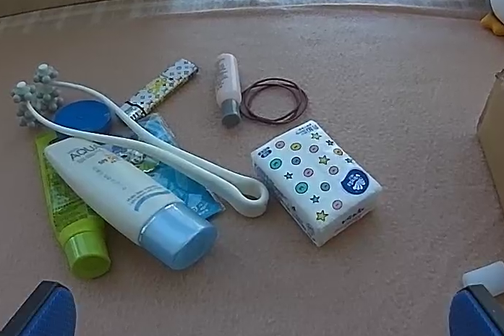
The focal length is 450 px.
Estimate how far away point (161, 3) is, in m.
0.48
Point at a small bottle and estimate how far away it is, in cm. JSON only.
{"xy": [228, 91], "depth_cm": 35.7}
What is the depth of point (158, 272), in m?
0.28
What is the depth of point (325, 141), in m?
0.30
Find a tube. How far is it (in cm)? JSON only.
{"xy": [135, 205], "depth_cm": 26.8}
